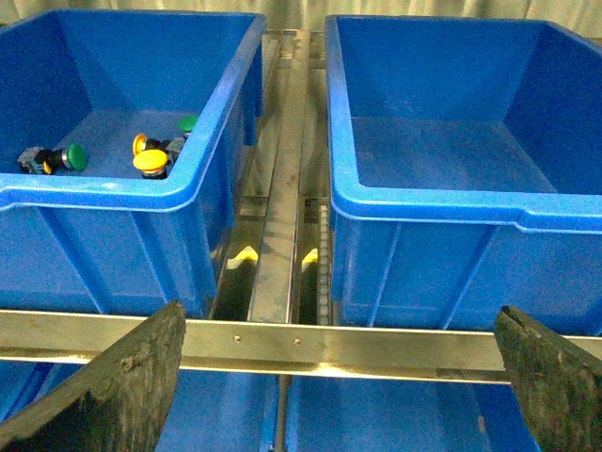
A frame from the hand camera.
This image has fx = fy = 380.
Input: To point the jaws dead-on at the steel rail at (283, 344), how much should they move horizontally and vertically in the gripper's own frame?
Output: 1.0 inches left and 7.4 inches down
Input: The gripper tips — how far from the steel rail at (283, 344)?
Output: ~9.8 inches
